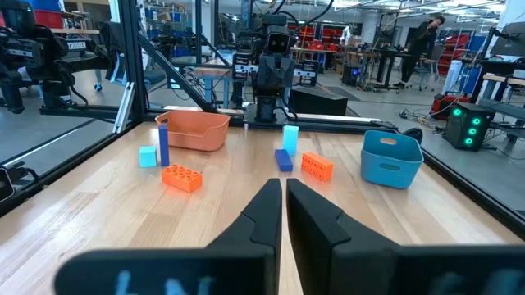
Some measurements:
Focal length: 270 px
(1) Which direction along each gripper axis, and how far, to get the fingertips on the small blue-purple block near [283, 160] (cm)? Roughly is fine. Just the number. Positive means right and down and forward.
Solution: (3, 16, 39)
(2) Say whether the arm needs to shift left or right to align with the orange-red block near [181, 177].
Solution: left
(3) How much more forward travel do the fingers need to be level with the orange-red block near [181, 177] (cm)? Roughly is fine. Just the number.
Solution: 29
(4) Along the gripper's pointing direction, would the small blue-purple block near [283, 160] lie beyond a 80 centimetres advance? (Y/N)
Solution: N
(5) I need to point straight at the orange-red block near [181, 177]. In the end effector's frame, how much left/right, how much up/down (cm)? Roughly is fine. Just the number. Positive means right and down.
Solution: (-14, 14)
